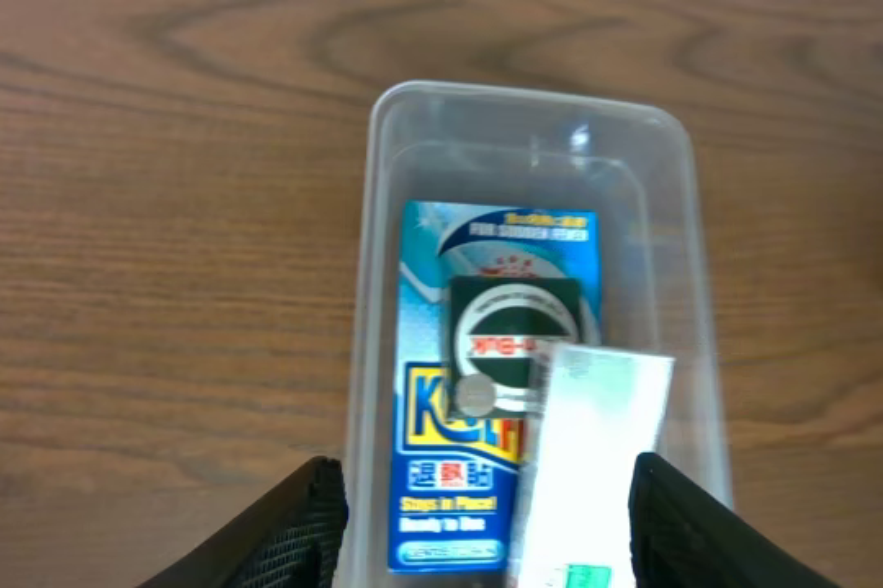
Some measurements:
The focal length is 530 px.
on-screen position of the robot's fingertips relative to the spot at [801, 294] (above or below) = below
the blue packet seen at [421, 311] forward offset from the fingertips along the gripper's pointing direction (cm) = 15
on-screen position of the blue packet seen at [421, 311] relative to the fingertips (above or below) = above
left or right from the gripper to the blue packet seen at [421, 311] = left
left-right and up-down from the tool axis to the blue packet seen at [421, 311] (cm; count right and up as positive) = -3, -4
